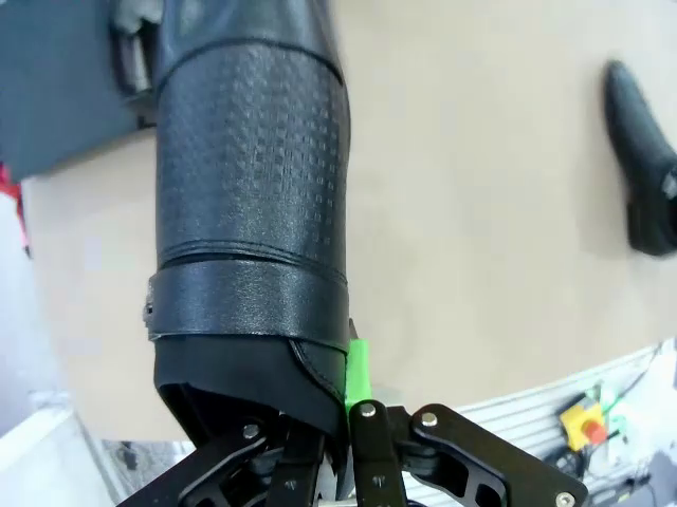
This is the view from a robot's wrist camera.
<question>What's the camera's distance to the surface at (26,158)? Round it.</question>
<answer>34 centimetres</answer>
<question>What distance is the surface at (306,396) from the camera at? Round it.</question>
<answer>10 centimetres</answer>
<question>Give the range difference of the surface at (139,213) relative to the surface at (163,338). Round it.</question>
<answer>31 centimetres</answer>
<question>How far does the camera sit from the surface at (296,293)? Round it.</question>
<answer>11 centimetres</answer>
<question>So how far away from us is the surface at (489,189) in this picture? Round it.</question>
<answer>43 centimetres</answer>
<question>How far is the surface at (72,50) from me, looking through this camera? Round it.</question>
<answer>30 centimetres</answer>
